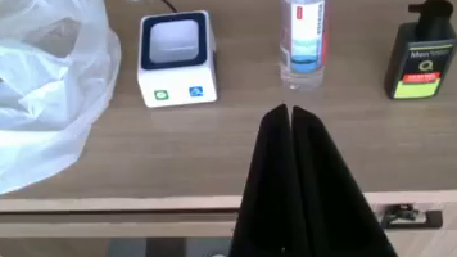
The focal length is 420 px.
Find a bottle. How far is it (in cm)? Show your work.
Location: (426, 43)
Opposite edges: (396, 42), (451, 58)
Size in pixels = √((451 - 396)² + (58 - 42)²) = 57 px
Physical size ≈ 6.8 cm
Distance = focal length × physical size / size in pixels = 420 × 6.8 / 57 = 50.1 cm
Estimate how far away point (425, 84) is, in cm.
52.7
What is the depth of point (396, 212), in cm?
53.7
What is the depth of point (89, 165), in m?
0.526
